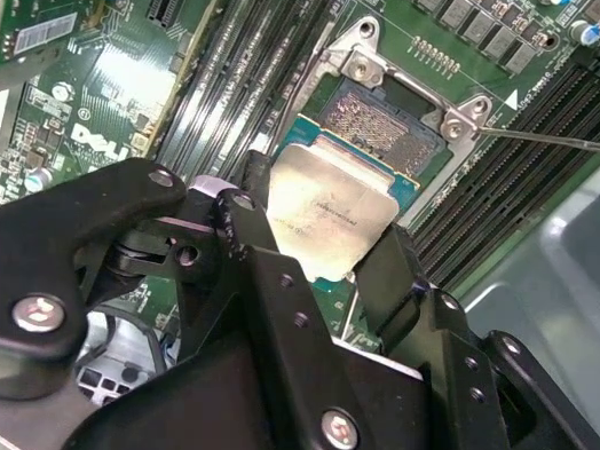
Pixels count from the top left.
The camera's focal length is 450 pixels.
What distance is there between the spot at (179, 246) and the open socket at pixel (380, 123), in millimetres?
Somewhere around 114 millimetres.
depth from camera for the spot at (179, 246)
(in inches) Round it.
Its depth is about 4 inches.
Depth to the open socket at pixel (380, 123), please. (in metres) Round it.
Its depth is about 0.19 metres.
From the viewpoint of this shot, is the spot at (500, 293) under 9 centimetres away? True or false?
false
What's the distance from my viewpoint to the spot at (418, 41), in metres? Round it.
It's about 0.17 metres away.
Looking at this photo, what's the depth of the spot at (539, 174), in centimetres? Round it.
20 centimetres or so.
